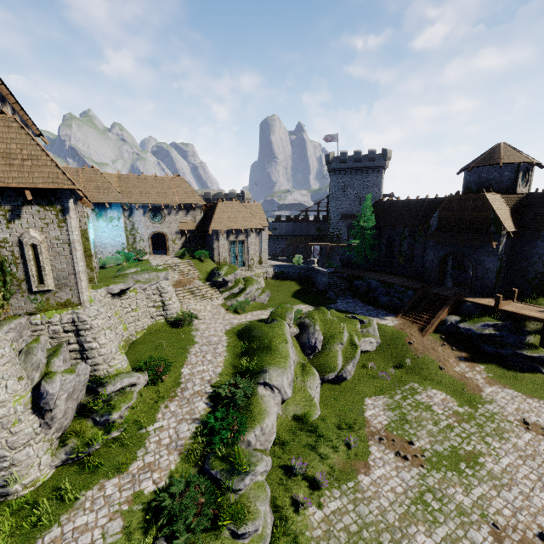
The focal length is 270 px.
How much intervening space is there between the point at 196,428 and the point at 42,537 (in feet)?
17.9

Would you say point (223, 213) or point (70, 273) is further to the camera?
point (223, 213)

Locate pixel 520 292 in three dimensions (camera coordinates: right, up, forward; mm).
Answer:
(22694, -1901, 24828)

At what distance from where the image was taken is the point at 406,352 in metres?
21.3

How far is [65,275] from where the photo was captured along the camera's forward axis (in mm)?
13008

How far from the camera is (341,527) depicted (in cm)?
1031

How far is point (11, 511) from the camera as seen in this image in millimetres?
9055

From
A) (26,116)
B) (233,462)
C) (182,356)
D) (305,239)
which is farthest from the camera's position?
(305,239)

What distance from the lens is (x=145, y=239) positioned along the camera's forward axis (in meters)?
30.8

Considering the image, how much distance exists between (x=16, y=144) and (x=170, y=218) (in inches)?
782

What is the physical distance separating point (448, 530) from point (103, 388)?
603 inches

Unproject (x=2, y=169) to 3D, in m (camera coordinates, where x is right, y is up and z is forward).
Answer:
(-11.13, 4.24, 11.25)

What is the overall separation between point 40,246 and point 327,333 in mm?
18384

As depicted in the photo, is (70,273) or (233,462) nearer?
(233,462)

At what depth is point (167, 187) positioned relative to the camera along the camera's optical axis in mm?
31734

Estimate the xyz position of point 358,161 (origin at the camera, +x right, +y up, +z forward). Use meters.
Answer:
(16.13, 20.58, 50.84)

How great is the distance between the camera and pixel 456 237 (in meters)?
25.6

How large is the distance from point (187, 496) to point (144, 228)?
89.2ft

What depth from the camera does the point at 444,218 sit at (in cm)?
2688

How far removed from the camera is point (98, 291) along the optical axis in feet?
55.3

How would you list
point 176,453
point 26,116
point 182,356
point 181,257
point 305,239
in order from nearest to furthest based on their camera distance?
point 176,453, point 182,356, point 26,116, point 181,257, point 305,239

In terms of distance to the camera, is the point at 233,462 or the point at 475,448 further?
the point at 475,448

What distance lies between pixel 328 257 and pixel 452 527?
155 ft
